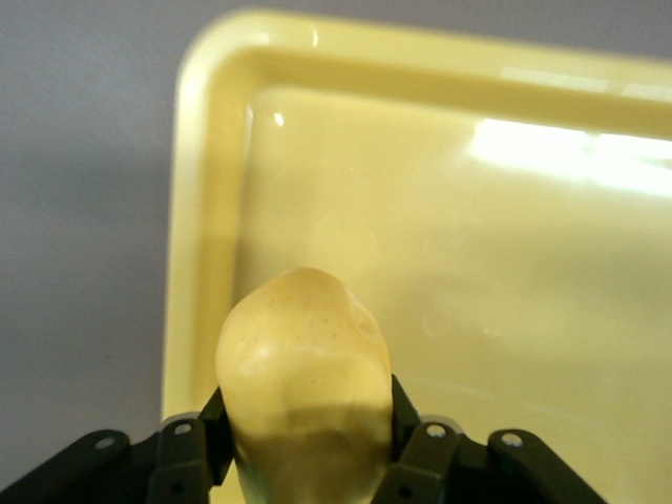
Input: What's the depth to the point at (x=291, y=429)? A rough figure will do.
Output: 12 centimetres
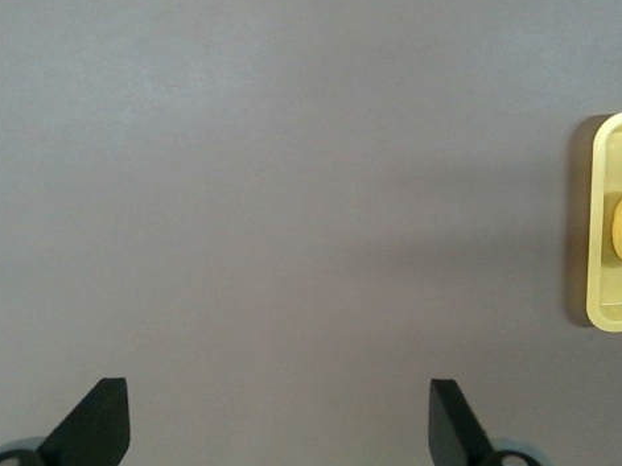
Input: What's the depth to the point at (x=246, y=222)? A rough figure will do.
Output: 62 centimetres
